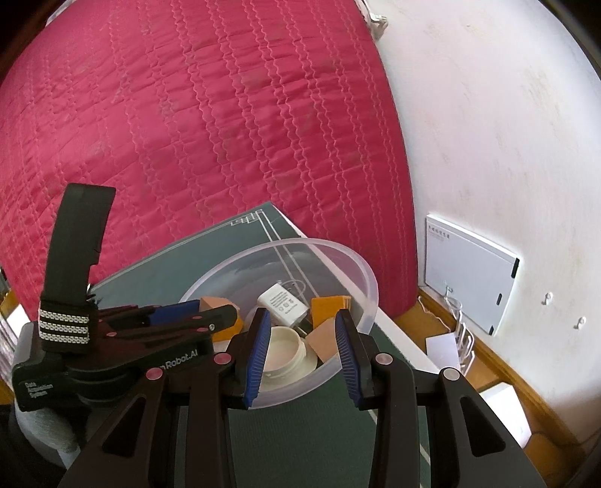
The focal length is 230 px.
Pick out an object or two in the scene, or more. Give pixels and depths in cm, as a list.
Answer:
- white panel (470, 273): 63.1 cm

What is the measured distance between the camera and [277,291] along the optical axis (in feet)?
0.73

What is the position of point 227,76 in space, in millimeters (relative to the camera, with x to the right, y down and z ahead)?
(-196, -471, 455)

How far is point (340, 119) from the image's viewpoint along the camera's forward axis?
0.59m

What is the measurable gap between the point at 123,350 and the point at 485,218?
77.6 cm

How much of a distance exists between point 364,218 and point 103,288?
83.2 cm

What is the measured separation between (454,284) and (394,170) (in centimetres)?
47.4

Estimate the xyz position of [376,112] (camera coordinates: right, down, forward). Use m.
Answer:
(0.240, -0.452, 0.608)

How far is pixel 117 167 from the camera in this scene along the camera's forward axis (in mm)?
449

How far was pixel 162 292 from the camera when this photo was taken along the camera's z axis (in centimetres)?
36.1

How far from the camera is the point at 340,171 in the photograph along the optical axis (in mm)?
653

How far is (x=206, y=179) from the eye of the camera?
55.7 cm

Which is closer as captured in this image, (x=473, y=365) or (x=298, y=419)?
(x=298, y=419)

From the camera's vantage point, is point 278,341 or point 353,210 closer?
point 278,341

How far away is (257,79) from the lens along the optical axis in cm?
48.3

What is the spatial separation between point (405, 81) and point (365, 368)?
816 mm

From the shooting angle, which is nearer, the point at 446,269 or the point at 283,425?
the point at 283,425

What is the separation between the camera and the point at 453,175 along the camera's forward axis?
0.57 m
